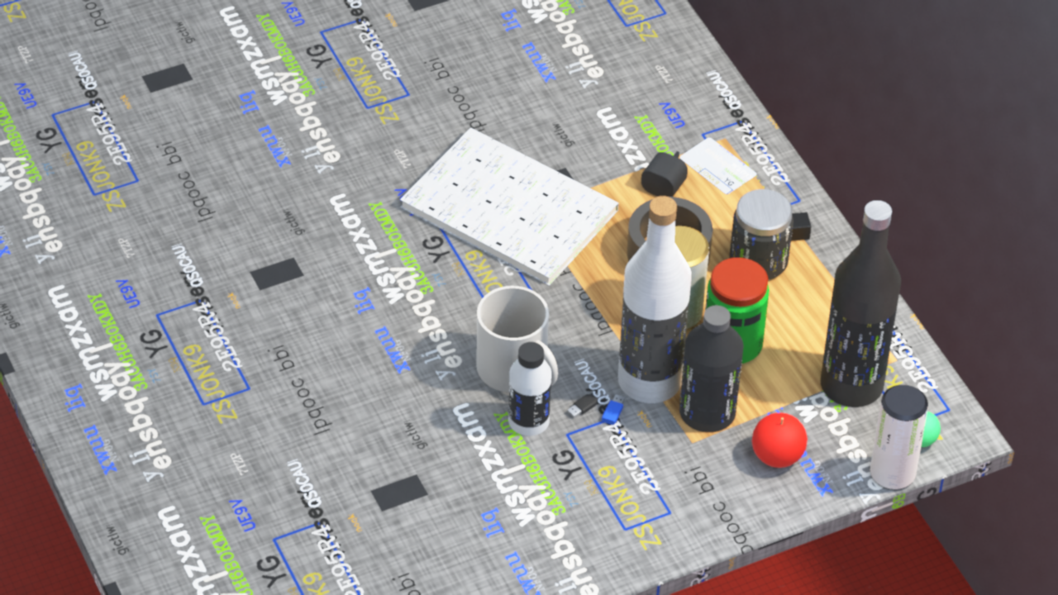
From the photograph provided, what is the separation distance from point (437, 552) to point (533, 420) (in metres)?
0.205

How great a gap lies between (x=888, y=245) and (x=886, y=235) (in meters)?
1.080

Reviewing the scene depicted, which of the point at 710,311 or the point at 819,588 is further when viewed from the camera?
the point at 819,588

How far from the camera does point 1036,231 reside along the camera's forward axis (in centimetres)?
421.6

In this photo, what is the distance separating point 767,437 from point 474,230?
49.0cm

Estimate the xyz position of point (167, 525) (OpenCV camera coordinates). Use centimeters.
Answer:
(-41.1, 25.9, 364.2)

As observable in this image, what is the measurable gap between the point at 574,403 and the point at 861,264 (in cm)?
38.9

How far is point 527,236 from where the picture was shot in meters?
3.926

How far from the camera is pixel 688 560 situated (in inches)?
142.71

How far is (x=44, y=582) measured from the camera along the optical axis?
4752 mm

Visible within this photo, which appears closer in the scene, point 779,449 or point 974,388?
point 779,449

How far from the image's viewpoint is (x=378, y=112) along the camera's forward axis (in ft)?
13.392

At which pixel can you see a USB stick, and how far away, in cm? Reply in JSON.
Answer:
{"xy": [613, 410], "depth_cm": 375.7}

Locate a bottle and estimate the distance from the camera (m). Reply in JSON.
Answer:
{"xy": [530, 391], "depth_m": 3.678}

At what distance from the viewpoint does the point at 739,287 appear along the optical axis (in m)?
3.738

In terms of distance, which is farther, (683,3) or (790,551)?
(790,551)

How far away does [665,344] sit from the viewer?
369.7 cm

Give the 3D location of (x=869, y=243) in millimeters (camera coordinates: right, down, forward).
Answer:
(383, -61, 3597)

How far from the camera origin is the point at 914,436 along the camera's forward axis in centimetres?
362.5
